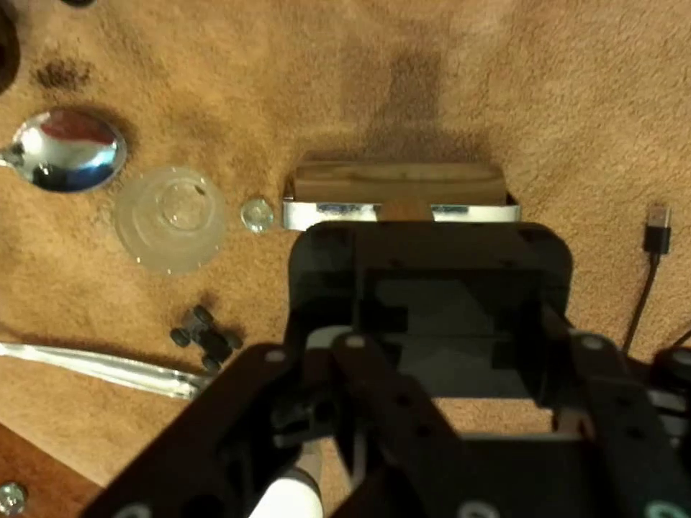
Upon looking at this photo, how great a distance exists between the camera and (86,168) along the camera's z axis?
272 mm

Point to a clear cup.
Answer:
[170, 223]

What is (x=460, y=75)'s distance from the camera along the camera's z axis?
0.313 meters

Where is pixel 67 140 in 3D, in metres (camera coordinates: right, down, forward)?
(-0.142, -0.060, 0.269)

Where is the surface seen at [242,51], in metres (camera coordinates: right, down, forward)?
(-0.057, -0.115, 0.294)

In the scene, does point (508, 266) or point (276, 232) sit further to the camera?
point (276, 232)

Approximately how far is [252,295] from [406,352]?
0.186m

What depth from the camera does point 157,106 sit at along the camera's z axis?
0.959ft

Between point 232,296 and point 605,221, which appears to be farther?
point 605,221

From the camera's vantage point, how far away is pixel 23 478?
1.082 ft

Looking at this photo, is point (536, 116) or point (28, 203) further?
point (536, 116)

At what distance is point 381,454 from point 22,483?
337mm

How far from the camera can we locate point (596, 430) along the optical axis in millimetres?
89

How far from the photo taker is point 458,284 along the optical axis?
0.480 ft

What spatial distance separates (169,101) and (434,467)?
0.270m

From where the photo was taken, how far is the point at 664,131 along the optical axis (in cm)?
33.8

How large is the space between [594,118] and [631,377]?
0.879 ft

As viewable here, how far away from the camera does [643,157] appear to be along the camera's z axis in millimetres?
340
